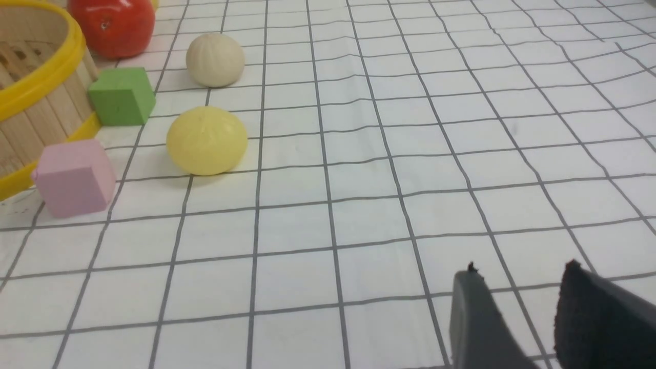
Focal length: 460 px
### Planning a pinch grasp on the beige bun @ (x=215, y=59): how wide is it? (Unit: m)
0.052 m

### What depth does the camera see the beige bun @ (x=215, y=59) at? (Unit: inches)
Roughly 16.2 in from the viewpoint.

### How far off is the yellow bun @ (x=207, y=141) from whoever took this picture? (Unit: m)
Estimated at 0.316 m.

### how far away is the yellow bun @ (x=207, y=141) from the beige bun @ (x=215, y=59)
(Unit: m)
approx 0.127 m

